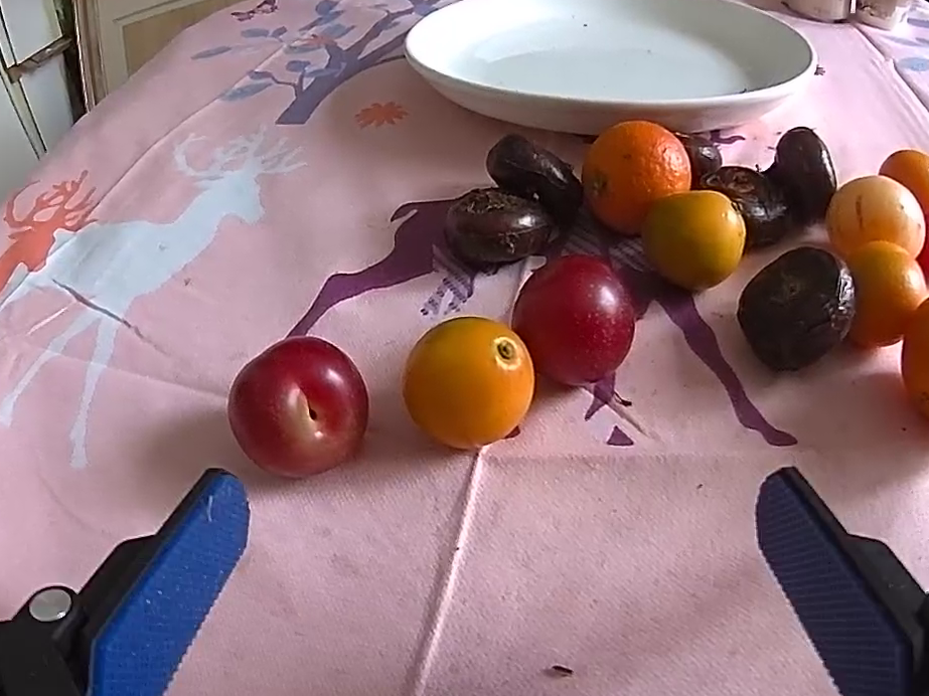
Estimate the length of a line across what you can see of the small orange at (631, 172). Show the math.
True span ~ 4.5 cm
Edge pixels: (590, 210), (674, 134)
Span in pixels = sqrt((674 - 590)**2 + (210 - 134)**2) = 113 px
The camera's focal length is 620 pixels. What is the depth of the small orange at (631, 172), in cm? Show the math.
Distance from the camera = focal length * true span / span in pixels = 620 * 4.5 / 113 = 24.7 cm
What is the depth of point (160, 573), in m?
0.074
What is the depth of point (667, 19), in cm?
43.0
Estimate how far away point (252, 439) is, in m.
0.155
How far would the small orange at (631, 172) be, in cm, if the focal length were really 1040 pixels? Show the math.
Distance from the camera = focal length * true span / span in pixels = 1040 * 4.5 / 113 = 41.4 cm
